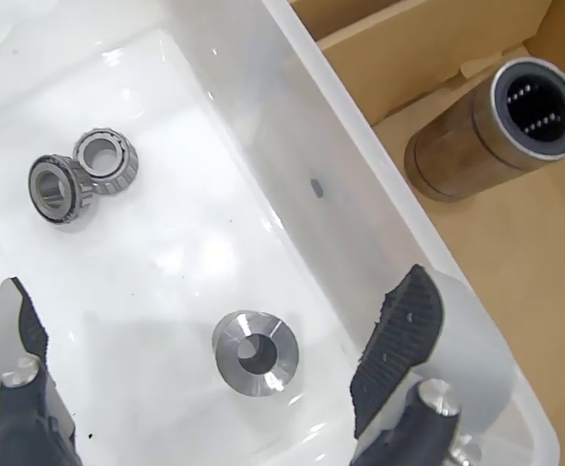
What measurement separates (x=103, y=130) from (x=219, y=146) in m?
0.069

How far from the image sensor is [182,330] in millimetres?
200

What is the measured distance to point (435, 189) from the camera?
0.748 ft

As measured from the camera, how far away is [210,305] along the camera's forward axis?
8.08 inches

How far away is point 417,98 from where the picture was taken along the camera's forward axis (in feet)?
0.808

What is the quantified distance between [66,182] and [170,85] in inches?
3.67

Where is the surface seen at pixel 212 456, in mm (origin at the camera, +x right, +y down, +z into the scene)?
(-39, 127, 191)

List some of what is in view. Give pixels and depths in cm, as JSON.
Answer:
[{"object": "bushing", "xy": [257, 352], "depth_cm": 15.7}, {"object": "bin", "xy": [263, 14], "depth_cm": 14.0}]

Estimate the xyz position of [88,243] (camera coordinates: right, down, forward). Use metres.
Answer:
(-0.115, 0.005, 0.197)

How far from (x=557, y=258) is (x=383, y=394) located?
0.724ft

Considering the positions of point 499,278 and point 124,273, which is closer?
point 124,273

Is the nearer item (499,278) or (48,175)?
(48,175)

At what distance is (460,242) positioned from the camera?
239 millimetres

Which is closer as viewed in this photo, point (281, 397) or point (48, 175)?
point (48, 175)

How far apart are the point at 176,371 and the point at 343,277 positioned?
108mm

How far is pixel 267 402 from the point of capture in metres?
0.202

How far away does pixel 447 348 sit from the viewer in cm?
8.4

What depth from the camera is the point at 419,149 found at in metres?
0.229
